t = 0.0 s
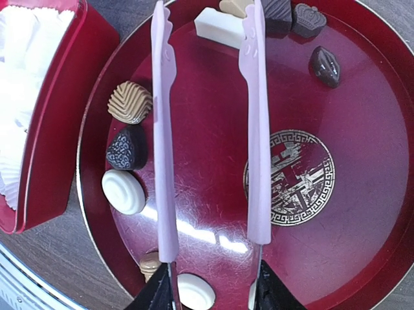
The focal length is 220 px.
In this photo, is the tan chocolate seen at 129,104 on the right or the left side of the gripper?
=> left
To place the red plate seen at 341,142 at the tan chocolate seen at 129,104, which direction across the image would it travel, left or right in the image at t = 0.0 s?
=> left
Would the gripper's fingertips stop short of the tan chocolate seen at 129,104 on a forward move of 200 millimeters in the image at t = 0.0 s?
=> No
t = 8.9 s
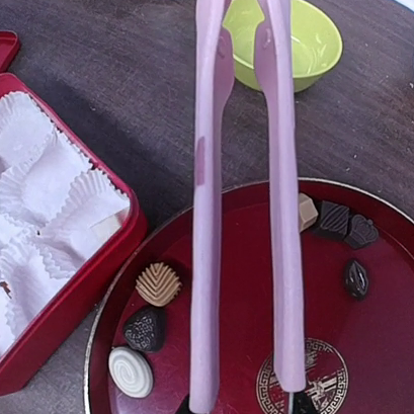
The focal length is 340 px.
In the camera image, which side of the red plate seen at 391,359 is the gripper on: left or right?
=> left
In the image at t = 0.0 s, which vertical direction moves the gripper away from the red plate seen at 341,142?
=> down
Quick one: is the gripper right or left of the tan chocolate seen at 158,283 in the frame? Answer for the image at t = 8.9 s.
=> right
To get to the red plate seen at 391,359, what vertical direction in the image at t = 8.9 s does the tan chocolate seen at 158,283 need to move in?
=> down
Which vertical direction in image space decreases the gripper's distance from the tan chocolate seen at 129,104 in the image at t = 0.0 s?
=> up
